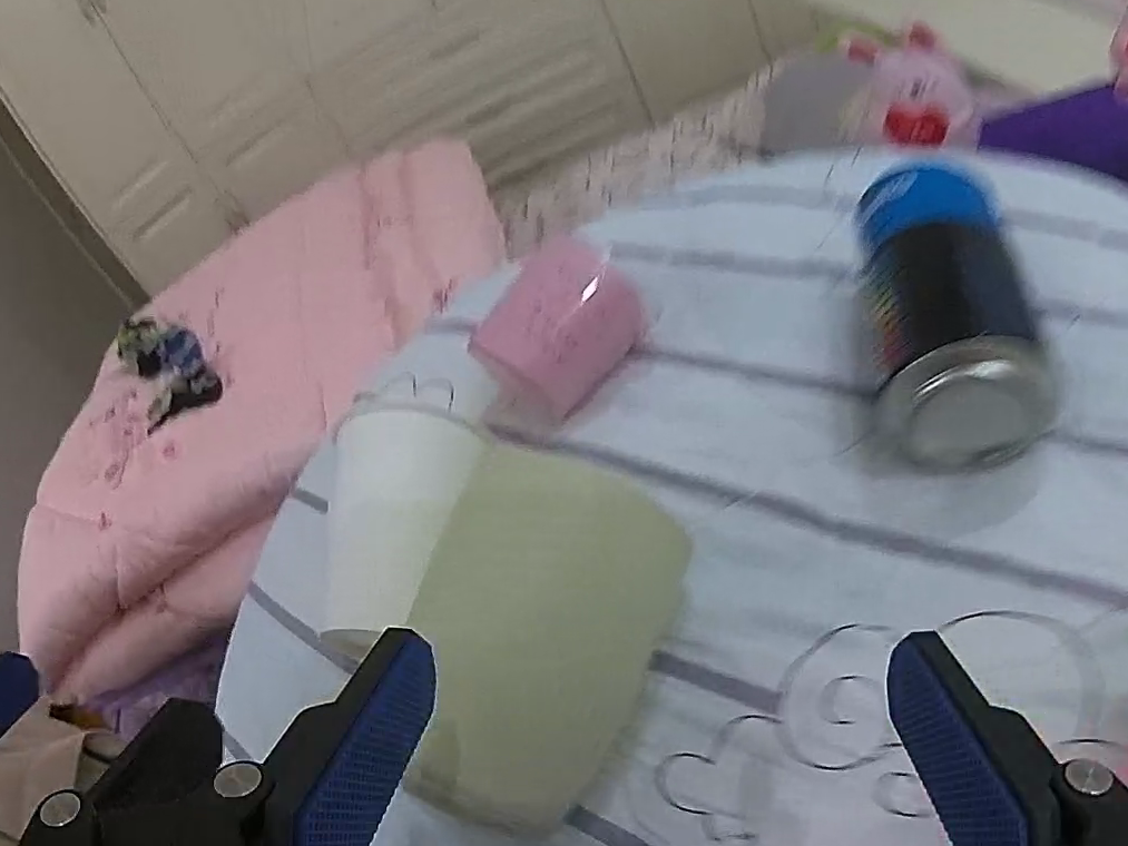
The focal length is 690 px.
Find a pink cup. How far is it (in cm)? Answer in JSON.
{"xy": [560, 334], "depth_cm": 28.2}
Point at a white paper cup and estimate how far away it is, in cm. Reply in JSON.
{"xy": [393, 512], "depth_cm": 23.1}
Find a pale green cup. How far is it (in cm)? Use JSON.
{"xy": [549, 635], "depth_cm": 17.9}
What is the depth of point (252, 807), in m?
0.065
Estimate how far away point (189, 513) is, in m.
0.685
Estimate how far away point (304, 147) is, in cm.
154.5
